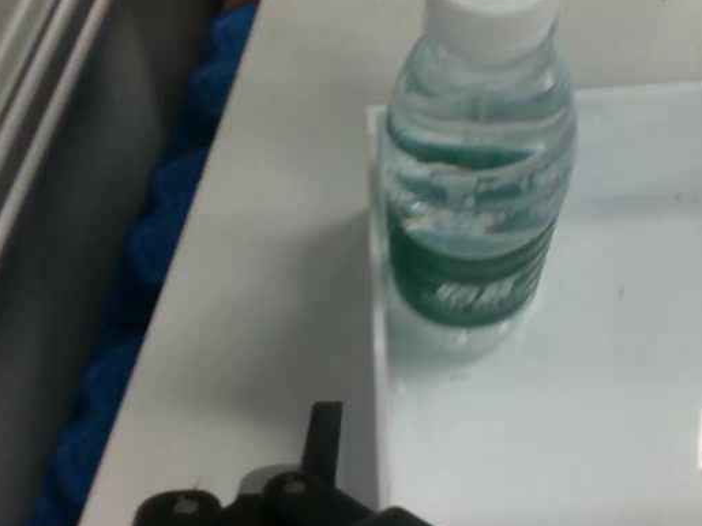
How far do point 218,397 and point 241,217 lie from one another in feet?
0.300

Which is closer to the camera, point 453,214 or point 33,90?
point 453,214

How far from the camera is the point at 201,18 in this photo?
0.753m

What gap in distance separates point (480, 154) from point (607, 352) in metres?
0.156

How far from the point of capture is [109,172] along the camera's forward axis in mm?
621

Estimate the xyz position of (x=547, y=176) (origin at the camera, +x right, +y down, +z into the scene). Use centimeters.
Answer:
(5.8, -2.6, 24.2)

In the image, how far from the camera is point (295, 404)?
35.4cm

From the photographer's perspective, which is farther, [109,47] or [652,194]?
[109,47]

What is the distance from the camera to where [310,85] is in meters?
0.438

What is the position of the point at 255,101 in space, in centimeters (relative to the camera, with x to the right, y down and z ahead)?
(-5.0, -8.5, 43.6)

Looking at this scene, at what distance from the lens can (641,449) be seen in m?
0.331

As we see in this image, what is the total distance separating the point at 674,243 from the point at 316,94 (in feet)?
0.635

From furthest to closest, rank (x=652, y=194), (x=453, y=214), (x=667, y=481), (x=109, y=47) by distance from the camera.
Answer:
(x=109, y=47) > (x=652, y=194) > (x=667, y=481) > (x=453, y=214)

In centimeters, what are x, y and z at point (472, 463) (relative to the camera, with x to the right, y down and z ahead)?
(5.0, 8.2, 33.5)

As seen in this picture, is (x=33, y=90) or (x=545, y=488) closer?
(x=545, y=488)

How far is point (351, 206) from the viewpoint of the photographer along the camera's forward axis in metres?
0.400

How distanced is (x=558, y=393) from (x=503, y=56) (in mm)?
184

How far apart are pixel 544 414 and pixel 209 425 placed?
5.58 inches

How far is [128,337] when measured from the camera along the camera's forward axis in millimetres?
611

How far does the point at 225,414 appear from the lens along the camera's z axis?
0.355 metres

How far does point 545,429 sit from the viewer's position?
13.33 inches

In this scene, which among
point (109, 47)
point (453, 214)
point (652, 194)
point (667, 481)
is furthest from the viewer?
point (109, 47)

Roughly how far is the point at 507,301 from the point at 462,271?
3.8 cm
